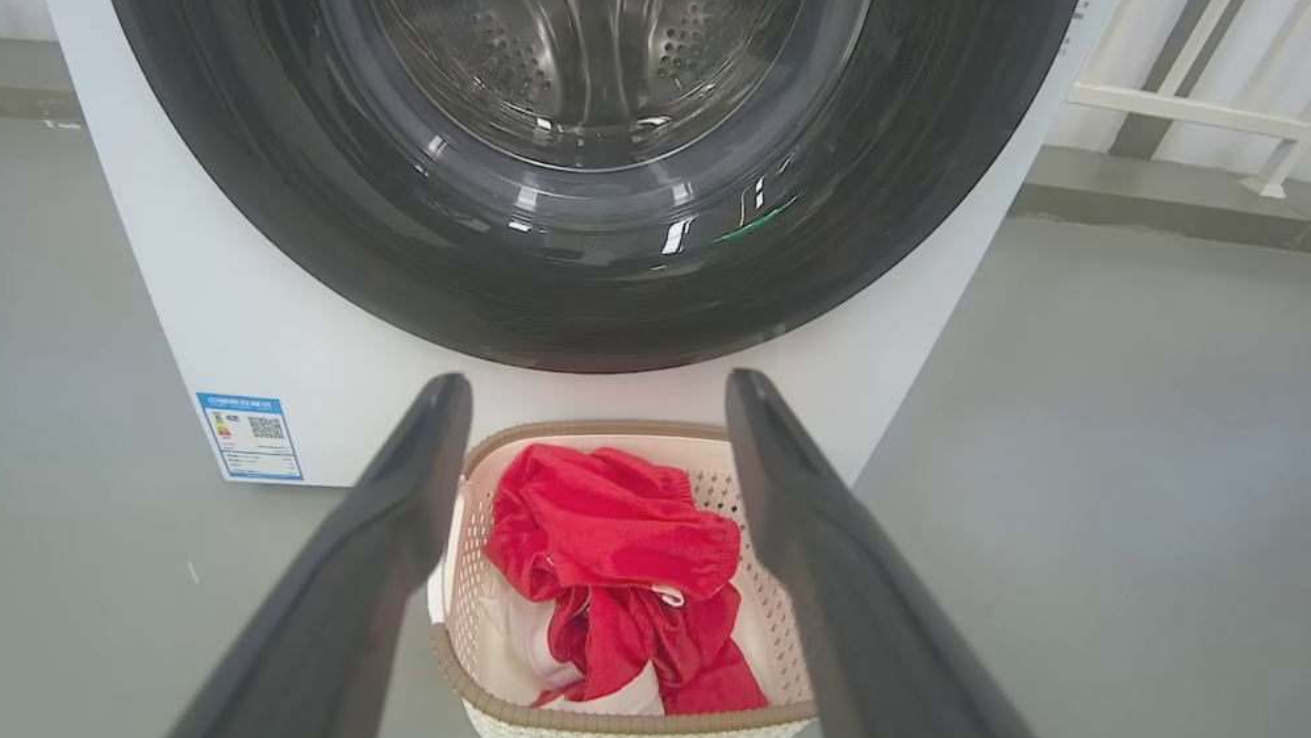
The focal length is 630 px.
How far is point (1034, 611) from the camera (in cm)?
56.5
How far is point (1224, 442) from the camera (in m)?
0.769
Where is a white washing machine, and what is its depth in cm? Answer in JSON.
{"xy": [570, 100], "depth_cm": 40.5}
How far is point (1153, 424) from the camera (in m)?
0.783
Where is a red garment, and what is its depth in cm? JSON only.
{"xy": [604, 534], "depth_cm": 42.1}
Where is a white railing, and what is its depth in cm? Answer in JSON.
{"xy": [1306, 130], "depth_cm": 117.9}
